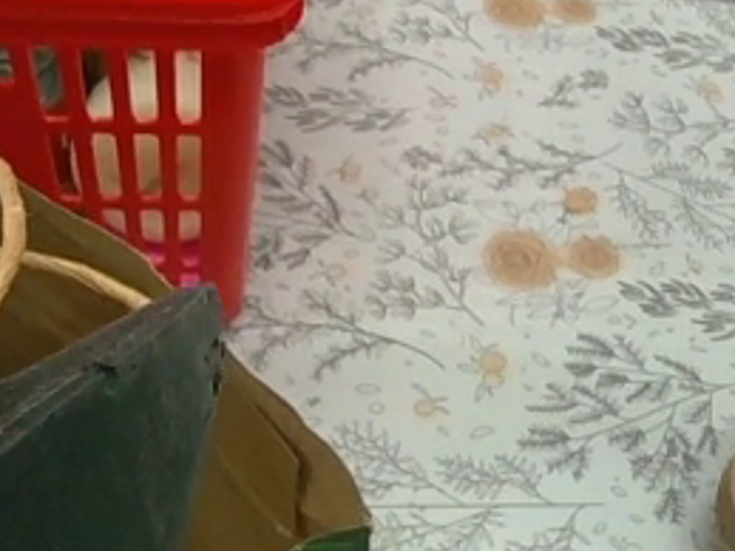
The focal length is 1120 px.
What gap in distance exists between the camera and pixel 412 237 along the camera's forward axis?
23.59 inches

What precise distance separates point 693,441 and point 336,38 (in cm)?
32.6

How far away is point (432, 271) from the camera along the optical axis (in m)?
0.586

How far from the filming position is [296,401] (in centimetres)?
54.0

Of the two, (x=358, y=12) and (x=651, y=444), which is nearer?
(x=651, y=444)

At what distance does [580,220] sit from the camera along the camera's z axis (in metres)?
0.610

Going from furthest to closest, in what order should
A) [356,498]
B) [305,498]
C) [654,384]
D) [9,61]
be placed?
[654,384]
[9,61]
[305,498]
[356,498]

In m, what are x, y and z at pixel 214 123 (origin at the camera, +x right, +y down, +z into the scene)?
(-0.055, -0.056, 0.414)

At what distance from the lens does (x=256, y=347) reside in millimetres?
556

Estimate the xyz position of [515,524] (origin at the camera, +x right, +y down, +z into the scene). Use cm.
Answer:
(6.7, 11.0, 50.6)

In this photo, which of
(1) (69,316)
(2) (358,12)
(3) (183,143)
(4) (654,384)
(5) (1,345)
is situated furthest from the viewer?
(2) (358,12)

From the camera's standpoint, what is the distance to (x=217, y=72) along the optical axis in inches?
15.20

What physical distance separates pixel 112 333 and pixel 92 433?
0.058 ft

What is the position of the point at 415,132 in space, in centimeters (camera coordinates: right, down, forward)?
(2.8, -8.3, 64.4)

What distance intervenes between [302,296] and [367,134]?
0.117m

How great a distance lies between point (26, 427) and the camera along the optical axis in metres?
0.102

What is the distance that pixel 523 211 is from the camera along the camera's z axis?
61.2 cm

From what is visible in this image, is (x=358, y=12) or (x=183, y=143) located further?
(x=358, y=12)

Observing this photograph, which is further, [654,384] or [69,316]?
[654,384]

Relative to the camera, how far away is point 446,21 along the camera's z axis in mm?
700

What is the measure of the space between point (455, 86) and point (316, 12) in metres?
0.104

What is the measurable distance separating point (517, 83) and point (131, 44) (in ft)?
1.159

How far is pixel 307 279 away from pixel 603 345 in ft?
0.504
